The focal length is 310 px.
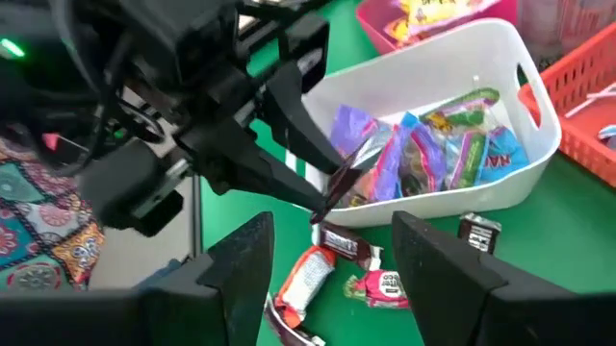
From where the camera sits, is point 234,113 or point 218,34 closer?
point 218,34

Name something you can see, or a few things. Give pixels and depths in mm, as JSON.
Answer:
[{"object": "white tray", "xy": [423, 153], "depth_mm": 260}]

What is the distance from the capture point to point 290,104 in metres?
0.190

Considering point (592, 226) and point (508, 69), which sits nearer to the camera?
point (592, 226)

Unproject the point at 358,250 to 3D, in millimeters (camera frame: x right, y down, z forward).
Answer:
(49, 69, 281)

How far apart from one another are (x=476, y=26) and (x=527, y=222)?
163 millimetres

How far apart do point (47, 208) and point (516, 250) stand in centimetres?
240.8

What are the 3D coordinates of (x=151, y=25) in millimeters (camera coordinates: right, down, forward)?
(-69, -67, 140)

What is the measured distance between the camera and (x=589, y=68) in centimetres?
24.0

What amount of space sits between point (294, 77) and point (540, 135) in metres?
0.175

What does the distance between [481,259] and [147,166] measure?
148mm

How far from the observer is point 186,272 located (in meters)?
0.063

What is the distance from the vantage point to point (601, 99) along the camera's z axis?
250mm

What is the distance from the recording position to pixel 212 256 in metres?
0.070

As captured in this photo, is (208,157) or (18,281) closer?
(208,157)

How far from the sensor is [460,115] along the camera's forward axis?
0.269 m

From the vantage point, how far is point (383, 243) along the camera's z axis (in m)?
0.287

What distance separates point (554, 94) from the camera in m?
0.247
